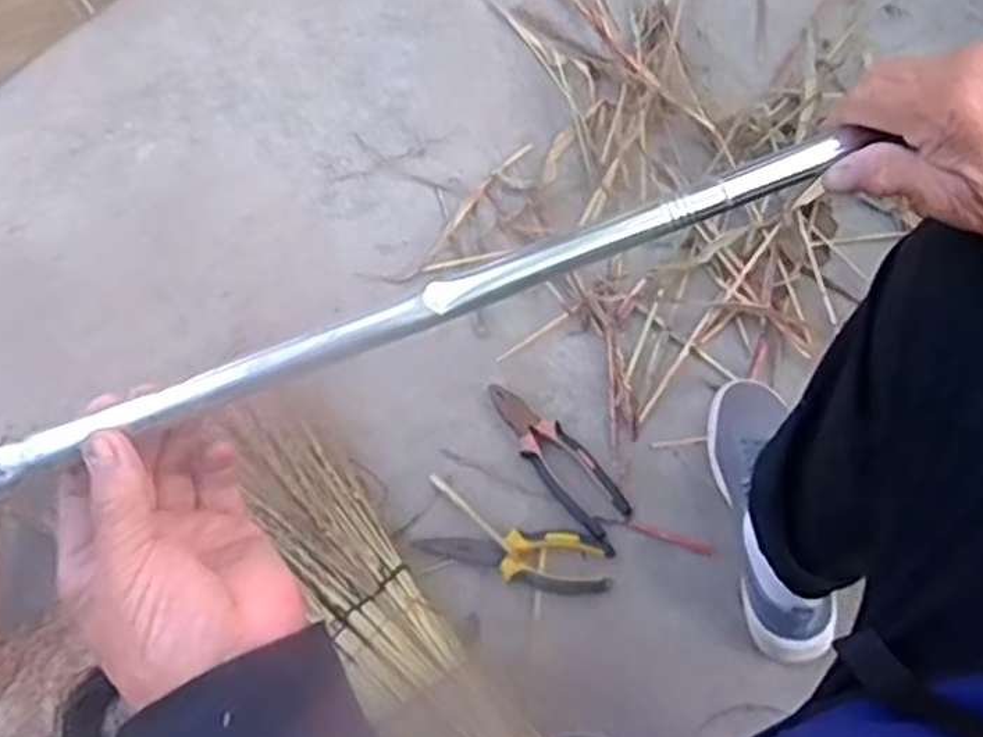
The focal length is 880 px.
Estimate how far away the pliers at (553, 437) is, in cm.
95.4
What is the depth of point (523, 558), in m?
0.889
